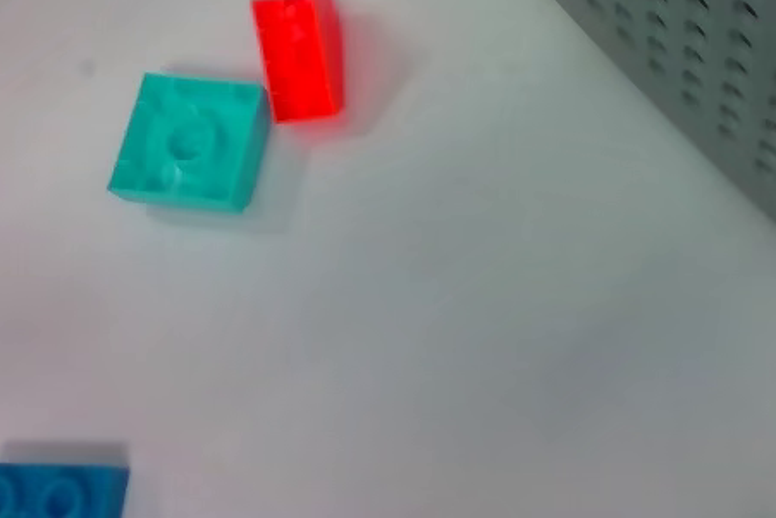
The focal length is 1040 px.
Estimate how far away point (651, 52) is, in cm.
21.3
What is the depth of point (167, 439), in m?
0.24
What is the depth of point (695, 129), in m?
0.23
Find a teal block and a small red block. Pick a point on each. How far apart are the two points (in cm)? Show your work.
Teal block: pixel (188, 141), depth ~ 25.4 cm
Small red block: pixel (300, 54), depth ~ 25.3 cm
Difference across the image ~ 3.4 cm
Depth difference = 25.4 - 25.3 = 0.1 cm
Total distance = sqrt(difference across the image**2 + depth difference**2) = sqrt(3.4**2 + 0.1**2) = 3.4 cm
